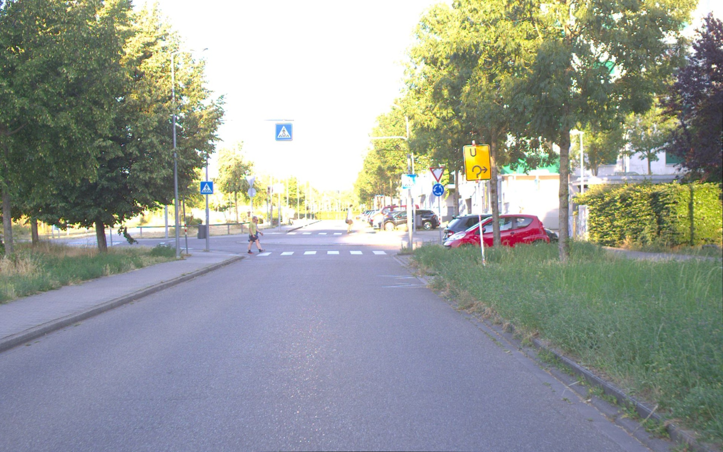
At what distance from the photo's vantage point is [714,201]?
124 feet

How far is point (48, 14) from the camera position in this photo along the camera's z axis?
2663 cm

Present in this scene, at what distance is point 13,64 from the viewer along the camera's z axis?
85.8 feet

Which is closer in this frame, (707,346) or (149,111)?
(707,346)

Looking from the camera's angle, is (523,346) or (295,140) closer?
(523,346)

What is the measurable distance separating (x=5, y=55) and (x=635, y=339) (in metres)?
18.3

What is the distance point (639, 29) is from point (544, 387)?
13.5 m

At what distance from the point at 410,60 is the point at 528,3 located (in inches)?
533

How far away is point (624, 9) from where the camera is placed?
23800 mm

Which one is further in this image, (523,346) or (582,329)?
(523,346)

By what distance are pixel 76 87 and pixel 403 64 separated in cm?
1359

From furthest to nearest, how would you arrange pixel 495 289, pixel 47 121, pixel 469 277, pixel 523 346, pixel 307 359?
pixel 47 121 → pixel 469 277 → pixel 495 289 → pixel 523 346 → pixel 307 359

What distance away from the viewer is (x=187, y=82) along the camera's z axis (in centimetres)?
4535

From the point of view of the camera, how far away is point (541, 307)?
48.4 feet

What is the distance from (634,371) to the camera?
10.8m

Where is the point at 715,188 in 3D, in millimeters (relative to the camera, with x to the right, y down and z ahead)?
(10451, -958, 37853)

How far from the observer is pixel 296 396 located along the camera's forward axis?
10.9 m

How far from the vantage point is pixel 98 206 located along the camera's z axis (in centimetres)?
4522

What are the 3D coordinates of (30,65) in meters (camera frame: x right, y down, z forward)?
(-6.78, -3.20, 26.61)

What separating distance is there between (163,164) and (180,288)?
16035 millimetres

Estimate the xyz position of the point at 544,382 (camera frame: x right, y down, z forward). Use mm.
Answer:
(1722, 1485, 11997)

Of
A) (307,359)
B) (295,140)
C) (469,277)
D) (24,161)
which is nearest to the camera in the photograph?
(307,359)

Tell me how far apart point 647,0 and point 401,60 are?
14.5 meters
